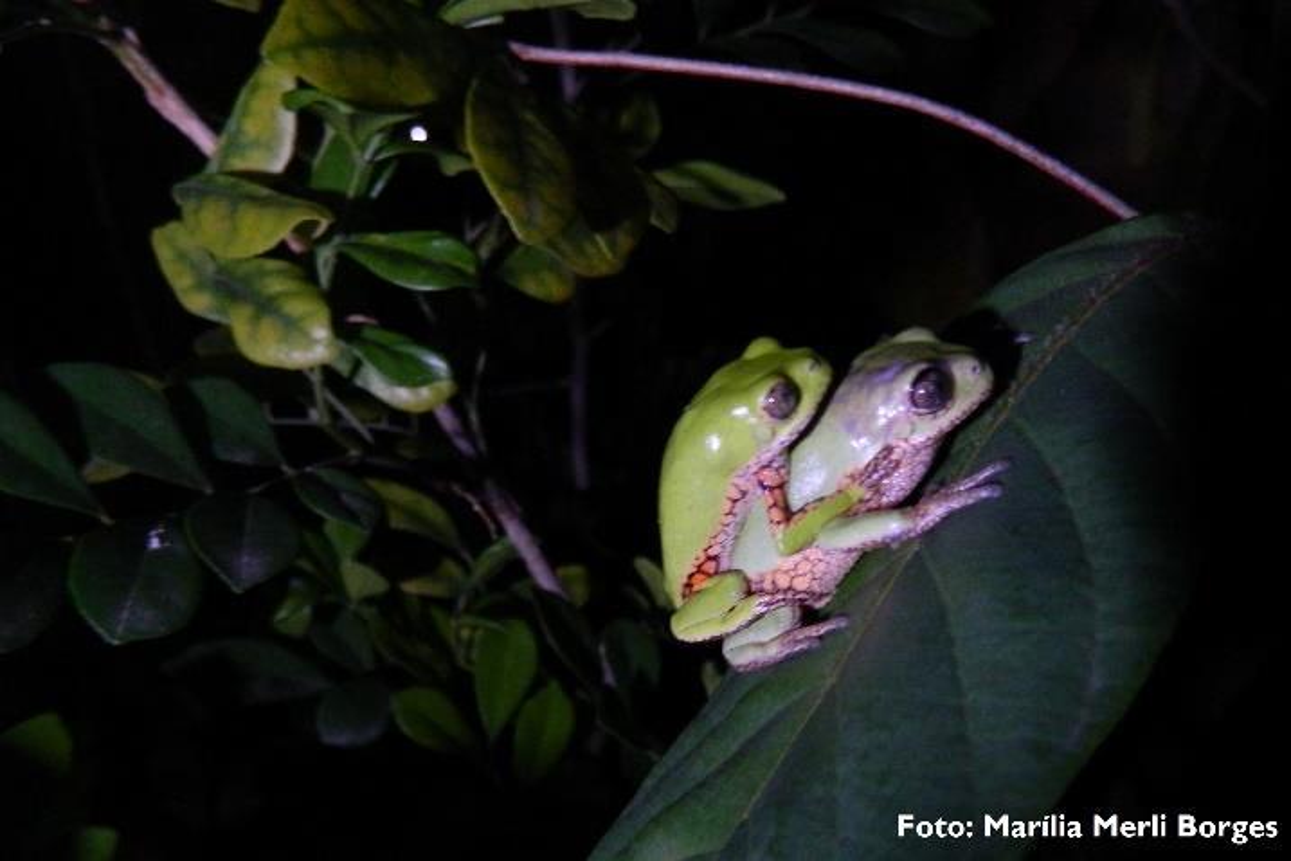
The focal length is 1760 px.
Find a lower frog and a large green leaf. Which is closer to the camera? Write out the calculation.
Lower frog: at (863, 472), depth ≈ 23.6 cm
Large green leaf: at (973, 607), depth ≈ 18.0 cm
Depths: 18.0 < 23.6
Closer to the camera: large green leaf
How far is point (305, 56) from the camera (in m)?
0.17
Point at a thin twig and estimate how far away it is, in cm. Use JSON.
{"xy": [834, 90], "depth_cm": 21.1}
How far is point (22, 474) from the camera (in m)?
0.22
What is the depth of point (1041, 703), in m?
0.17
